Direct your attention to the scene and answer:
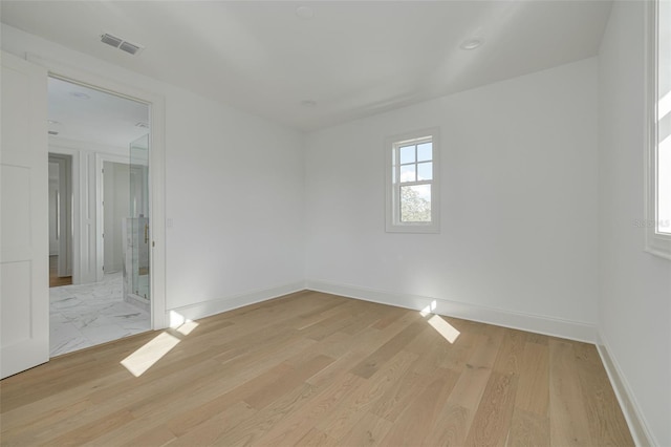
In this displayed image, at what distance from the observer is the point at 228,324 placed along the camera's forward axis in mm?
3295

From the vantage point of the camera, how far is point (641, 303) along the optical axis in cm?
151

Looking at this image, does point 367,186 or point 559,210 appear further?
point 367,186

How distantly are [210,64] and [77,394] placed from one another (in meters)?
2.93

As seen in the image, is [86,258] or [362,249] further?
[86,258]

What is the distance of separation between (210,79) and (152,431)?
3163 millimetres

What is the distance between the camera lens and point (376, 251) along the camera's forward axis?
4.23 m

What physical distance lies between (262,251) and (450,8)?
11.8 feet

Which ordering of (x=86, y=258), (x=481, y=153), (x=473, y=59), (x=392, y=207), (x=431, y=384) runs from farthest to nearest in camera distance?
1. (x=86, y=258)
2. (x=392, y=207)
3. (x=481, y=153)
4. (x=473, y=59)
5. (x=431, y=384)

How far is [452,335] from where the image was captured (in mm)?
2939

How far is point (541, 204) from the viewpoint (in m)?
2.96

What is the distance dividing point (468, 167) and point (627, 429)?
2560 mm

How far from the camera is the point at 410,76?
10.1 ft

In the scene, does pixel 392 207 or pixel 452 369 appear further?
pixel 392 207

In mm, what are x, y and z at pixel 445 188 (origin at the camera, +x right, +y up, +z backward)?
(1367, 438, -3574)

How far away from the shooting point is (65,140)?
17.7ft

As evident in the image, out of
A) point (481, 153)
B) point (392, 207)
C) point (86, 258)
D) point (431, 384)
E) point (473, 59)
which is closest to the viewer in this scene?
point (431, 384)

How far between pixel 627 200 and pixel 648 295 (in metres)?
0.68

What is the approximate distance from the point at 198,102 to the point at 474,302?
4102mm

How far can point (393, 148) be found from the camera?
406 cm

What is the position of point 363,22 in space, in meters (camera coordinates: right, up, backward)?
(0.22, 1.58, -2.25)

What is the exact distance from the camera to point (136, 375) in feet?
7.22

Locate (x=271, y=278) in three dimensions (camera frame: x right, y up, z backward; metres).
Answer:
(-1.00, -0.86, -4.46)
